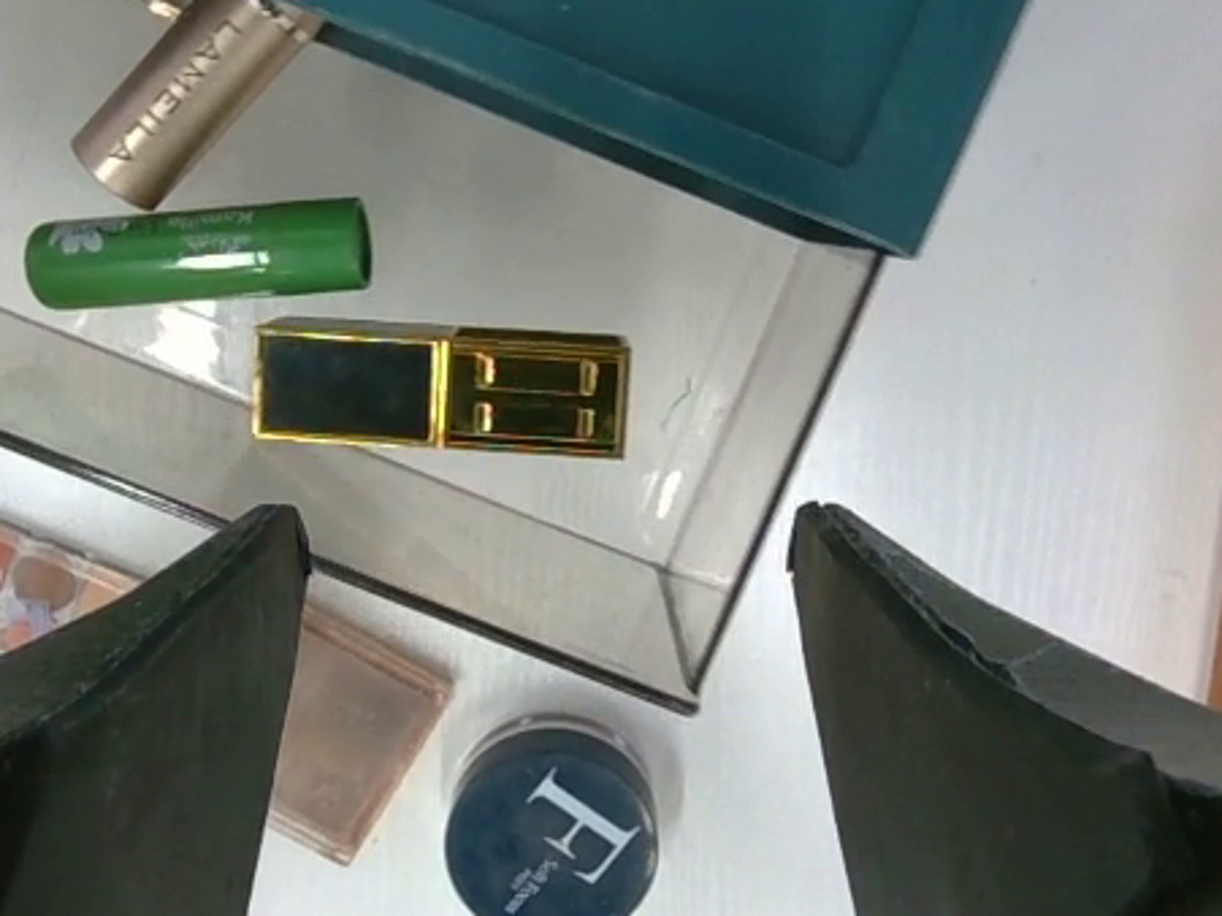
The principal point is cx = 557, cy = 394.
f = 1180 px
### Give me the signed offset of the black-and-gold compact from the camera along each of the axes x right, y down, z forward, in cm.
(-2.3, -0.2, 23.2)

